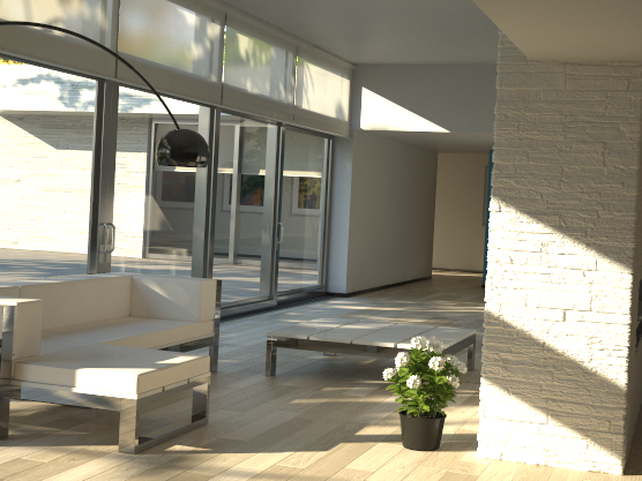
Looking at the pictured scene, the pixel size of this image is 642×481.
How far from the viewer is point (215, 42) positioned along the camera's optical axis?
950 cm

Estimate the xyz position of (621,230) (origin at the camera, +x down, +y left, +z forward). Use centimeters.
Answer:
(-5, -142, 477)

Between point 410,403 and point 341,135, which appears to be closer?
point 410,403

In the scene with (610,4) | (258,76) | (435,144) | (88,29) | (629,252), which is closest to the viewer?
(610,4)

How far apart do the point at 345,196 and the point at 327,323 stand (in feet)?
18.8

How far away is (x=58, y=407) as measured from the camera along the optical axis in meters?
5.77

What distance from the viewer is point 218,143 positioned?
9.76m

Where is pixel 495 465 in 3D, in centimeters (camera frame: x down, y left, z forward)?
(108, -84, 489)

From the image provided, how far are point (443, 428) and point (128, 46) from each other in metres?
4.15

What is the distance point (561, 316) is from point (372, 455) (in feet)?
3.72

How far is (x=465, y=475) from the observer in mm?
4677

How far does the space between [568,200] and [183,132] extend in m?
2.00

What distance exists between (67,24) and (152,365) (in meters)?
3.22

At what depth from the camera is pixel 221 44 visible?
9.62 metres

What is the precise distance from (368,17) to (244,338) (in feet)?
11.1

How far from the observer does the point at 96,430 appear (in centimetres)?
525

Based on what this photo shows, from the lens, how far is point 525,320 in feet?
16.2

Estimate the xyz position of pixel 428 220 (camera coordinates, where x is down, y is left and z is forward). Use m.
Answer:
(-0.34, -1.85, 17.43)

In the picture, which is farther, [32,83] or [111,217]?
[111,217]

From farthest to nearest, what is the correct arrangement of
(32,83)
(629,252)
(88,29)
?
(88,29), (32,83), (629,252)

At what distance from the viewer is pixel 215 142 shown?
969 centimetres

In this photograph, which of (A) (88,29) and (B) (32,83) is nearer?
(B) (32,83)

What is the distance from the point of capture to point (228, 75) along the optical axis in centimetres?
980
